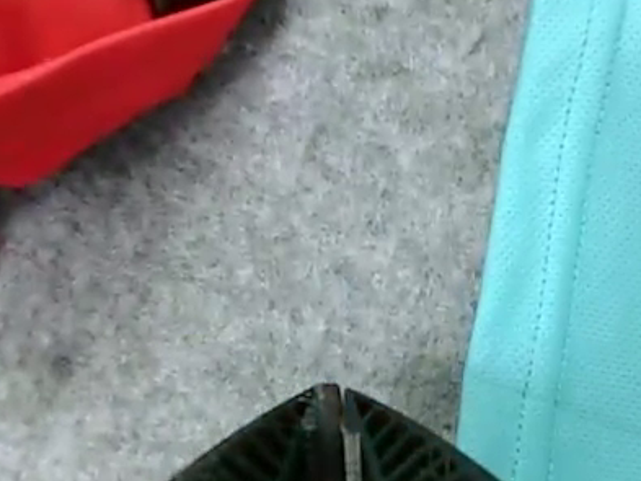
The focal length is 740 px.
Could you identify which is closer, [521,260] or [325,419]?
[325,419]

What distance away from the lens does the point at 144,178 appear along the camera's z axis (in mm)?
167

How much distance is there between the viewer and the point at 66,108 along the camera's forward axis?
13.5cm

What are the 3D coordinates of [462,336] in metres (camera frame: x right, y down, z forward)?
(0.030, 0.021, 0.157)

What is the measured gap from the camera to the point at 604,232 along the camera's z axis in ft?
0.517

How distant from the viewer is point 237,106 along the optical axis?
168mm

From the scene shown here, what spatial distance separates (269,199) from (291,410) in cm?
5.7

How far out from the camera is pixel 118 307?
0.162 metres

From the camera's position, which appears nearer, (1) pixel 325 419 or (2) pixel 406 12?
(1) pixel 325 419

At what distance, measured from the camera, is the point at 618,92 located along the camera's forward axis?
0.162m

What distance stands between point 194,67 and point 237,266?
0.042 meters

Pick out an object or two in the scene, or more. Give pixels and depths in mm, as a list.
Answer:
- red shirt (15,51): 136 mm
- teal hem (553,230): 158 mm

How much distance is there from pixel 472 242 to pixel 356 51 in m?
0.050

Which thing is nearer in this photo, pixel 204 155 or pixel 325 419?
pixel 325 419

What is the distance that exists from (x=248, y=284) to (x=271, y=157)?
1.12 inches

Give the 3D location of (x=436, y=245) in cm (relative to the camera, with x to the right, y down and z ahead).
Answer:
(2.5, 0.1, 16.1)

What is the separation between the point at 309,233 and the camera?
0.163 meters

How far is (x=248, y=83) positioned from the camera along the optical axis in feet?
0.553
